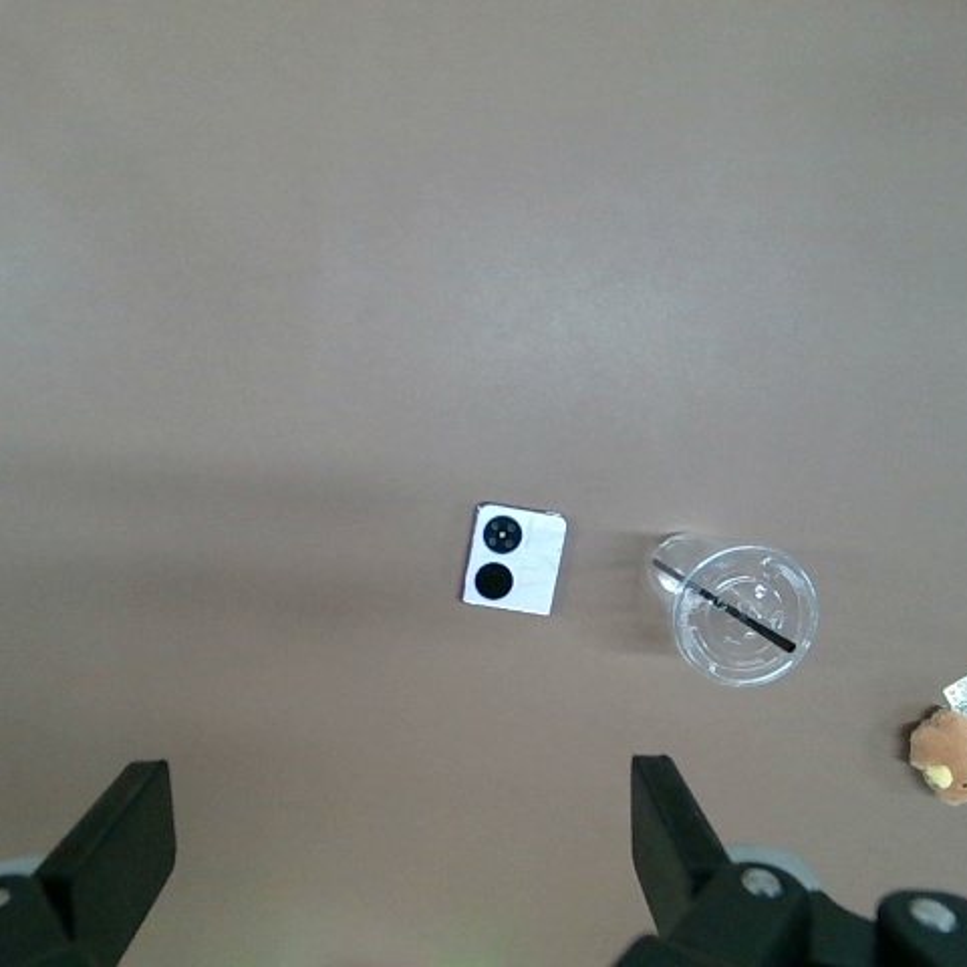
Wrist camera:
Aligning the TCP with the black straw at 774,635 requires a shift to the right.
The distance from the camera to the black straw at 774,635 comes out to 510 mm.
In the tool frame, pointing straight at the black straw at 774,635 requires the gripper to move down.
